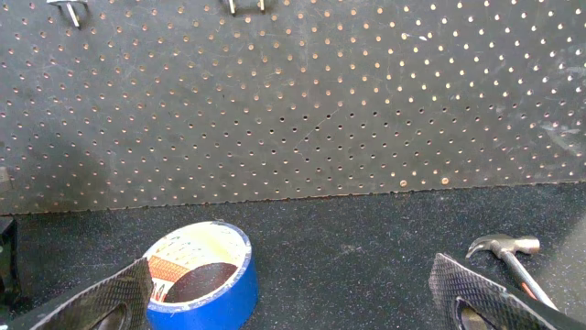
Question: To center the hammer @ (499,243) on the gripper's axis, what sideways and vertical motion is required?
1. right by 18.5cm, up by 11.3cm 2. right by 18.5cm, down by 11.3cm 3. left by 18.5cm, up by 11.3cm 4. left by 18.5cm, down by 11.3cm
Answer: 2. right by 18.5cm, down by 11.3cm

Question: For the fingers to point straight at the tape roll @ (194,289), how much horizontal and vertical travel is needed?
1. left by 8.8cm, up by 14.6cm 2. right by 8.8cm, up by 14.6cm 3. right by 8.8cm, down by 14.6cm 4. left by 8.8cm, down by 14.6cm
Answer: 4. left by 8.8cm, down by 14.6cm

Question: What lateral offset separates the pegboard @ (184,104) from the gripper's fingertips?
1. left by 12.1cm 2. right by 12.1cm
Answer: 1. left by 12.1cm

